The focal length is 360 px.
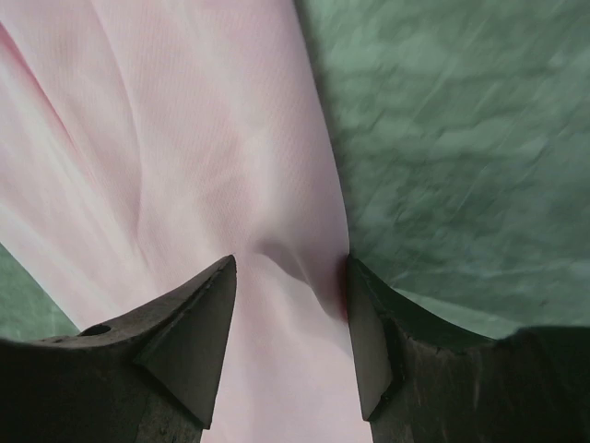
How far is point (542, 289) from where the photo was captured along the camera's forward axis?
0.414 feet

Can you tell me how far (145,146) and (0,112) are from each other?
0.087 metres

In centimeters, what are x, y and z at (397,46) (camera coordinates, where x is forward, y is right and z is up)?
(10.4, 2.8, 5.0)

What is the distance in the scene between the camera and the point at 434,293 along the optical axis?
14.3 centimetres

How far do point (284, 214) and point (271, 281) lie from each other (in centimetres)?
3.8

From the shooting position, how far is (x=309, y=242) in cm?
14.5

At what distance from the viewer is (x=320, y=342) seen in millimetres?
172

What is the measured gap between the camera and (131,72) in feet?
0.463

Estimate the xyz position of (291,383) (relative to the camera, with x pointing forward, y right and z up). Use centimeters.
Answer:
(19.7, -0.6, -8.9)

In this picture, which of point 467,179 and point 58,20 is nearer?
point 467,179

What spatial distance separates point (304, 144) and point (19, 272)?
250mm

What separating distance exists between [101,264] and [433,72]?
0.688 ft

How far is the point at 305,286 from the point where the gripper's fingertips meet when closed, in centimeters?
1.6

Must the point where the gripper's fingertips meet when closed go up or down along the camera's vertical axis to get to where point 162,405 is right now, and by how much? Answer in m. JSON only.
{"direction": "down", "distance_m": 0.020}

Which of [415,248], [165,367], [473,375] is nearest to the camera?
[473,375]

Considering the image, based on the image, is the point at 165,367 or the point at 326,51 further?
the point at 326,51

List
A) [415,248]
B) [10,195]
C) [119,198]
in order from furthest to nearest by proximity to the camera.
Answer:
[10,195] > [119,198] > [415,248]

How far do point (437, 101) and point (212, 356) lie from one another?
0.338 ft

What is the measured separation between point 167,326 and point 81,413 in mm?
26

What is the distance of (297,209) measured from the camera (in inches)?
5.50

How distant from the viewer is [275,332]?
0.181 meters

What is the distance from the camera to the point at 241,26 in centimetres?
11.4

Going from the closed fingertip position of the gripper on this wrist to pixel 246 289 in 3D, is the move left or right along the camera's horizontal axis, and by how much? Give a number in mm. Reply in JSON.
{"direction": "left", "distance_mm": 21}

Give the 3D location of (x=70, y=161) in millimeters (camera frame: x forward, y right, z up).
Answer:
(181, -117, 29)

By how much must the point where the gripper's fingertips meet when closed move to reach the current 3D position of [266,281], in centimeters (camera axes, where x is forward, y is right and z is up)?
(1.6, -1.1, -1.0)

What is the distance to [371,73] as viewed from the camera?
110 millimetres
